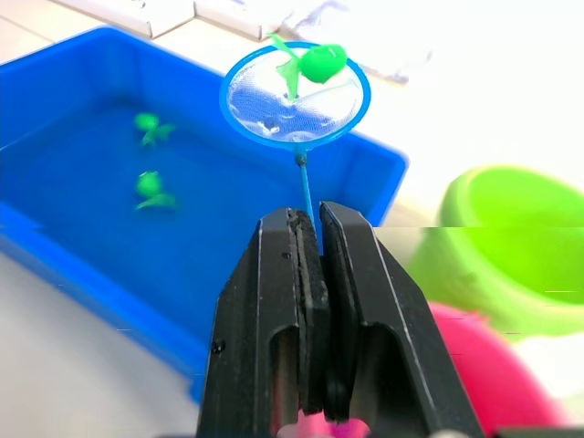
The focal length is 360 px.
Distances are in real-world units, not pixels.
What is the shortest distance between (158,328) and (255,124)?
105 mm

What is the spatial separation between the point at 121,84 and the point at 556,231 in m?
0.365

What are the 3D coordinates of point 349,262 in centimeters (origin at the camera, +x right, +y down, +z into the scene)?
(1.0, 0.8, 6.5)

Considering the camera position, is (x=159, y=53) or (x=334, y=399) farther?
(x=159, y=53)

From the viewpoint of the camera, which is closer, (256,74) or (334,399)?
(334,399)

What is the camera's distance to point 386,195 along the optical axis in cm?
21.6

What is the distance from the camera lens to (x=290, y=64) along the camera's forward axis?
0.176 metres

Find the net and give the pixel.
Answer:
(294, 102)

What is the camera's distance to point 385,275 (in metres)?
0.064

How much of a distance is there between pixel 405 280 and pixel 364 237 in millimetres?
11

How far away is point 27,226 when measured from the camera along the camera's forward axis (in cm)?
18.0

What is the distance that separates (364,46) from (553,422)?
499 millimetres

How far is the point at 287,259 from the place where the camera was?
0.218 feet

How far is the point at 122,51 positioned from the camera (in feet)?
1.013

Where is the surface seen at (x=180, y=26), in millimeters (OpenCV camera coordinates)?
(-158, -265, 498)

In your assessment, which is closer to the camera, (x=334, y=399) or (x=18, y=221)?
(x=334, y=399)

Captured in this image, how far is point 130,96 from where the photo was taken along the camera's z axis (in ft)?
1.098

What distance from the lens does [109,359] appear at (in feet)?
0.688
